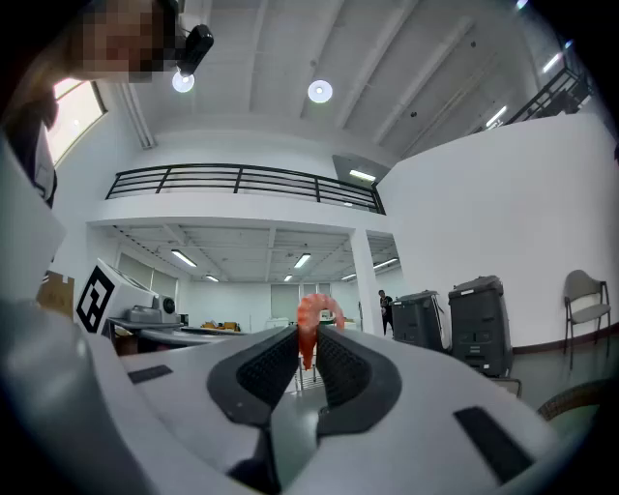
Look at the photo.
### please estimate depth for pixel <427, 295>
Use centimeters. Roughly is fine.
149 cm

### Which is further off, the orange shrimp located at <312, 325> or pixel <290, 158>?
Pixel <290, 158>

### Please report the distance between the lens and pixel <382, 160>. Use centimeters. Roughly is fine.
394 cm

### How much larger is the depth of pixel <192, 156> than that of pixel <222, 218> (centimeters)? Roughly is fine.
44 cm

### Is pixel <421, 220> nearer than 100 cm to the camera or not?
No

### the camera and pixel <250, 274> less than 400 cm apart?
No

